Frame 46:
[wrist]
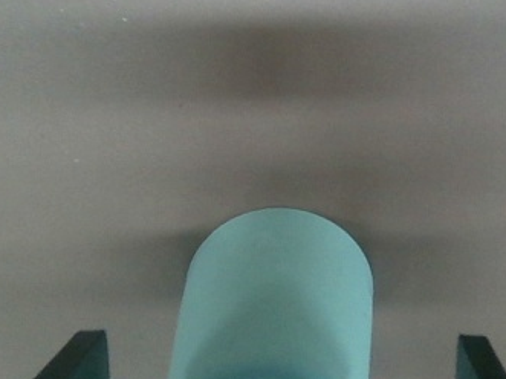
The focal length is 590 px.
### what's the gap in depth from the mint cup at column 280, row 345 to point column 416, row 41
Around 0.04 metres, I think.

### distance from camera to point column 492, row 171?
It's roughly 0.22 metres from the lens.

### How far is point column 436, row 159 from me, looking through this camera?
Around 0.22 metres.

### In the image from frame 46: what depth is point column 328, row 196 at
It's about 0.23 metres away.

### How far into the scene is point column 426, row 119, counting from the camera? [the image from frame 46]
Close to 0.21 metres.

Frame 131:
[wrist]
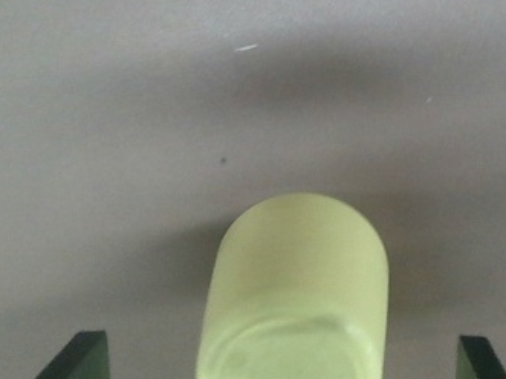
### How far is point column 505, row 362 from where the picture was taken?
Roughly 0.26 metres from the viewpoint.

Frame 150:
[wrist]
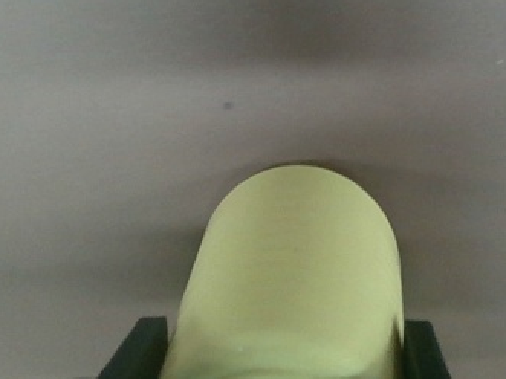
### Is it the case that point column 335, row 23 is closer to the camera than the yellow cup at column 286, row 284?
no

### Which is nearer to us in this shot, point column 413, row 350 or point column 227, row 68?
Point column 413, row 350 is closest.

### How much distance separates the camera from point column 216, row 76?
The depth is 0.19 metres.

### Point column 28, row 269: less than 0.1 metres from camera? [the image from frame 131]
no

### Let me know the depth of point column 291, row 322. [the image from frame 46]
That's 0.17 metres.

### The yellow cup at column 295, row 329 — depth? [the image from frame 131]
That's 0.17 metres.

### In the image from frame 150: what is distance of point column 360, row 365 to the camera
Its depth is about 0.12 metres.

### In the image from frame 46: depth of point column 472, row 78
About 0.20 metres from the camera.

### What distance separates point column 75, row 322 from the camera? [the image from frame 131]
0.28 metres from the camera.

